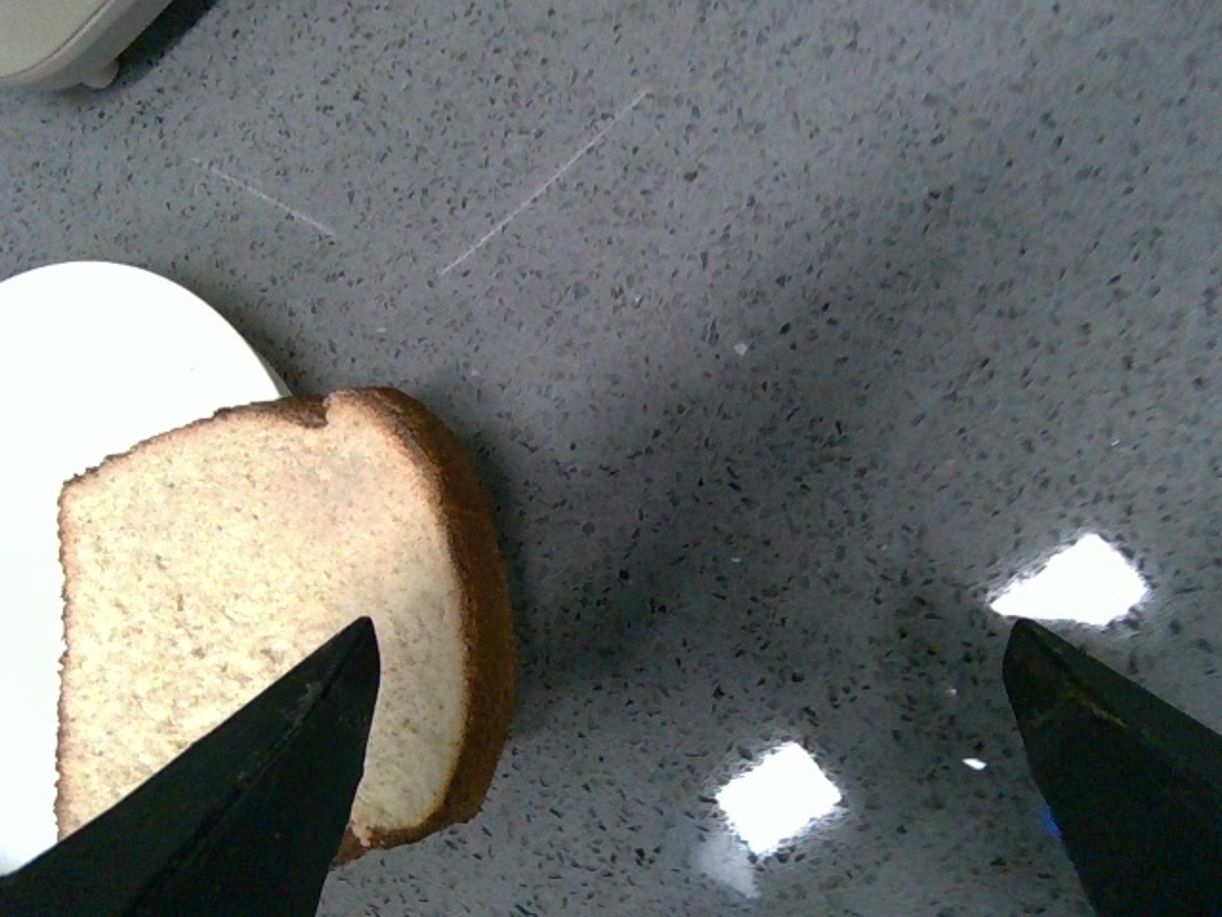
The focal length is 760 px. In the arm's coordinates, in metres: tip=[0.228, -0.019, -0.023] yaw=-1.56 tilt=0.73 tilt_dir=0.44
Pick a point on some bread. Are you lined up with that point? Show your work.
Bread: pixel (268, 610)
Where the gripper would land, going straight down: (753, 611)
Error right in the picture: about -0.095 m
Error up in the picture: about -0.001 m
Picture right, in the arm's axes = (cos(yaw), sin(yaw)) = (cos(-1.56), sin(-1.56)) = (0.011, -1.000)
Picture up, in the arm's axes = (-sin(yaw), cos(yaw)) = (1.000, 0.011)
Move = error right * picture right + error up * picture up = -0.095 * (0.011, -1.000) + (-0.001) * (1.000, 0.011) = (-0.002, 0.095) m
New position = tip + move = (0.228, -0.019) + (-0.002, 0.095) = (0.226, 0.076) m
Distance to move = sqrt((-0.002)^2 + 0.095^2) = 0.095 m
Lined up (within 0.02 m)? 0.095 >= 0.02, so no
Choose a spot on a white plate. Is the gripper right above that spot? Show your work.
White plate: pixel (75, 362)
Where the gripper would land, going straight down: (753, 611)
Error right in the picture: about -0.191 m
Error up in the picture: about 0.065 m
Picture right, in the arm's axes = (cos(yaw), sin(yaw)) = (cos(-1.56), sin(-1.56)) = (0.011, -1.000)
Picture up, in the arm's axes = (-sin(yaw), cos(yaw)) = (1.000, 0.011)
Move = error right * picture right + error up * picture up = -0.191 * (0.011, -1.000) + 0.065 * (1.000, 0.011) = (0.063, 0.192) m
New position = tip + move = (0.228, -0.019) + (0.063, 0.192) = (0.291, 0.173) m
Distance to move = sqrt(0.063^2 + 0.192^2) = 0.202 m
Lined up (within 0.02 m)? 0.202 >= 0.02, so no
